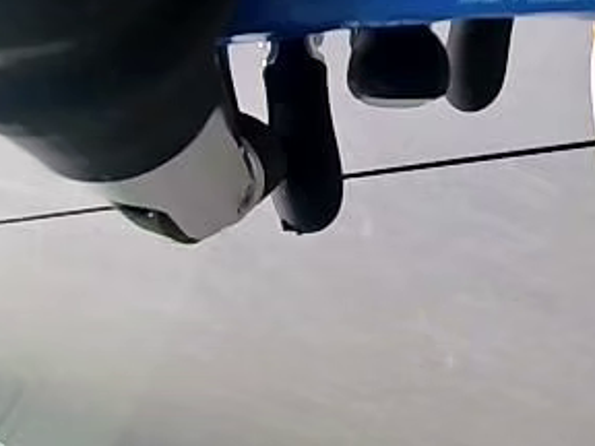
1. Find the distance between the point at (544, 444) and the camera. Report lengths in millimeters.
861 millimeters
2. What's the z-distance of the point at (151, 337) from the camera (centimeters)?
107 centimeters
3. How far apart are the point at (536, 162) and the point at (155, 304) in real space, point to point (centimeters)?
63 centimeters
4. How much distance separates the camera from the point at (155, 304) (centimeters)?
98 centimeters
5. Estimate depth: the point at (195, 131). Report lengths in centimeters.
10 centimeters
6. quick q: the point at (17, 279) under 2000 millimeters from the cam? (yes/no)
yes
